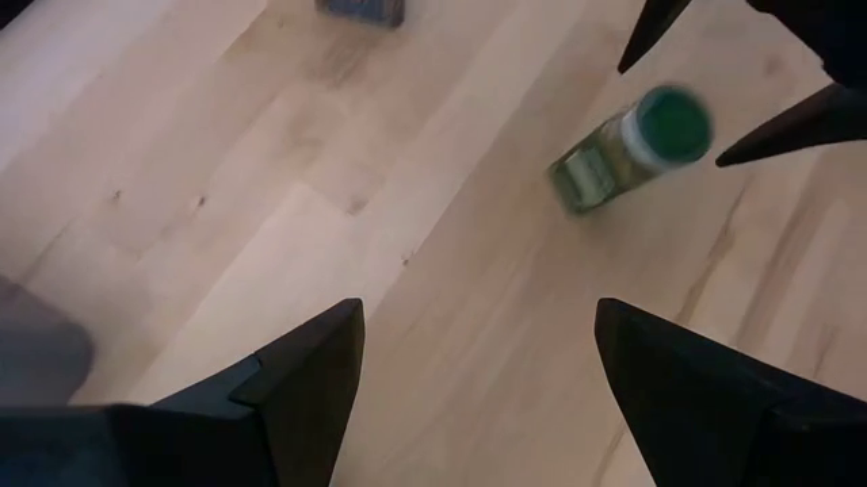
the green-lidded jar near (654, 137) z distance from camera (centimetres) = 22.3
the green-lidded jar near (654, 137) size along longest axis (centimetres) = 11.3
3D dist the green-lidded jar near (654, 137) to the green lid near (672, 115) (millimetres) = 16
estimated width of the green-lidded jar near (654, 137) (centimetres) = 3.9
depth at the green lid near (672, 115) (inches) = 8.9
